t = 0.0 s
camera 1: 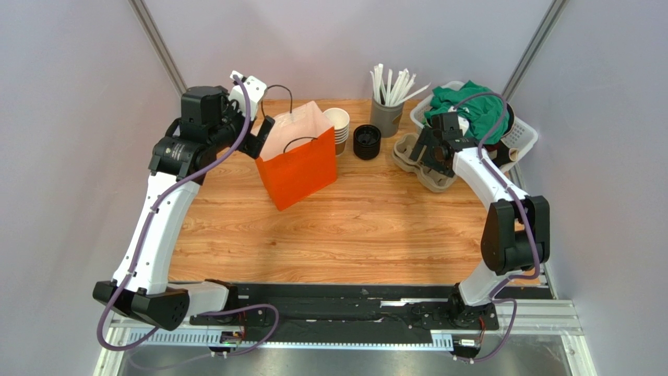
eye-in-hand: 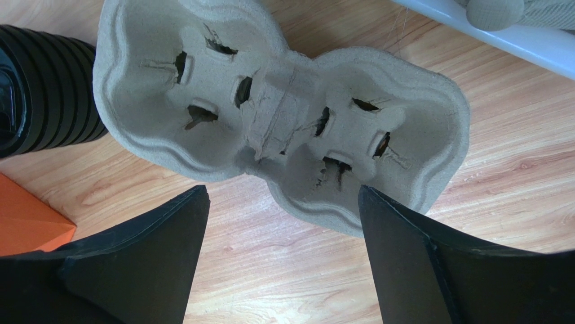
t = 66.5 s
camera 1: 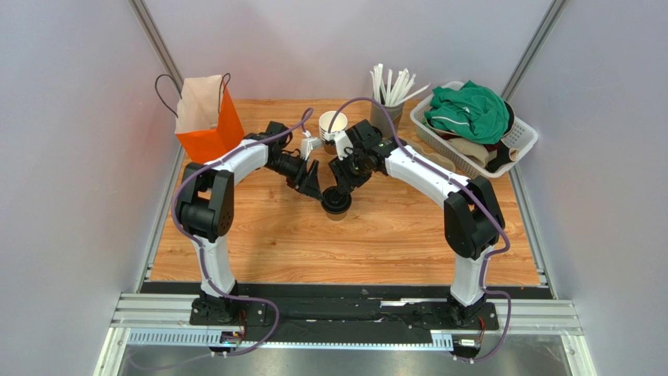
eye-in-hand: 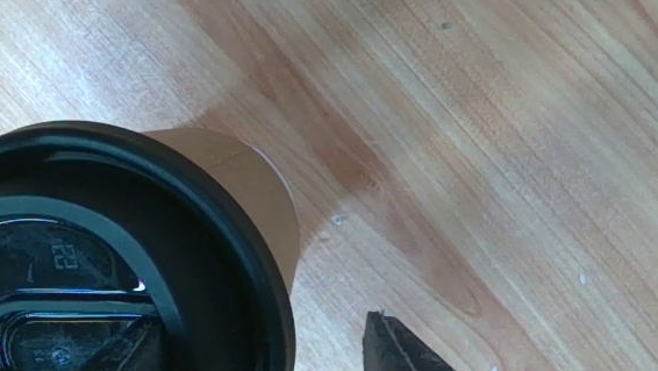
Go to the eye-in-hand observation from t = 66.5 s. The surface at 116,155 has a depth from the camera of 5.7 inches.
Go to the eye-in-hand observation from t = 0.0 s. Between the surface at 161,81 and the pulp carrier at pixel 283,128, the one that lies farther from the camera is the surface at 161,81.
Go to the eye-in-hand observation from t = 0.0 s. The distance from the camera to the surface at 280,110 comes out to 6.1 inches.
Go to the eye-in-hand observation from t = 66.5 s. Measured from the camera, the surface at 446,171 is 9.0 inches away.
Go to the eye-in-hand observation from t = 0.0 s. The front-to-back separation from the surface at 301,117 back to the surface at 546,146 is 2.1 inches.
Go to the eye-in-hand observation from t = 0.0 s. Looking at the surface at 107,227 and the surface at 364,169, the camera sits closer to the surface at 364,169.
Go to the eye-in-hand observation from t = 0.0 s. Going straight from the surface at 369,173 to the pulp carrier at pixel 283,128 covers 3.3 inches.
